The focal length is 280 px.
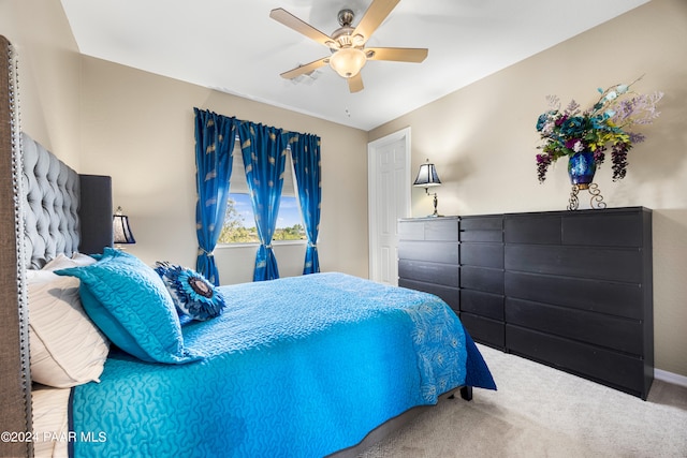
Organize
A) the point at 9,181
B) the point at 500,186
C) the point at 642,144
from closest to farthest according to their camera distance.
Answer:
the point at 9,181 < the point at 642,144 < the point at 500,186

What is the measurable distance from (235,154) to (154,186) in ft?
3.18

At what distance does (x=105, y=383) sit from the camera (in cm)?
86

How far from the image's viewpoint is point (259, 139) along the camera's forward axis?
3561mm

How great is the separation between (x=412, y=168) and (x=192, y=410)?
3701mm

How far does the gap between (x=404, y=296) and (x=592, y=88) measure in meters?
2.43

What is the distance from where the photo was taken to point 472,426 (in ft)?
5.23

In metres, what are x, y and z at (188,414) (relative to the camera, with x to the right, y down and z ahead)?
(-0.50, 0.59, 0.90)

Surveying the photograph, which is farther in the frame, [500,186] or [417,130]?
[417,130]

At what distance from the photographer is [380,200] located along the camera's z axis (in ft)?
14.8

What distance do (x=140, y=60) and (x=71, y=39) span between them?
0.50 metres

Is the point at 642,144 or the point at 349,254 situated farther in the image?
the point at 349,254

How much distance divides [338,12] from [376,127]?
2512 millimetres

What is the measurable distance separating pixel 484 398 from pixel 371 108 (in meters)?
3.46

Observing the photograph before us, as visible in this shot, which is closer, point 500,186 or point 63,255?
point 63,255

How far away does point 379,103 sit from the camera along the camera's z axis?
12.1ft

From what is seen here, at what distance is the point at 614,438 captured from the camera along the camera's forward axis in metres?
1.50

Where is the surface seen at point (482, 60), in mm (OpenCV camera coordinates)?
(1383, -1677, 2787)

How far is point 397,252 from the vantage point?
12.7 ft

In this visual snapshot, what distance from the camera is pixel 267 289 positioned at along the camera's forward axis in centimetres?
215

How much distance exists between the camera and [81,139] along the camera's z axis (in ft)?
8.55

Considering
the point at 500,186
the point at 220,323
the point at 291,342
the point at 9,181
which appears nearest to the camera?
the point at 9,181

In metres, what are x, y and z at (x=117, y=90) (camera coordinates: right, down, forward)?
(-2.23, -1.36, 2.76)
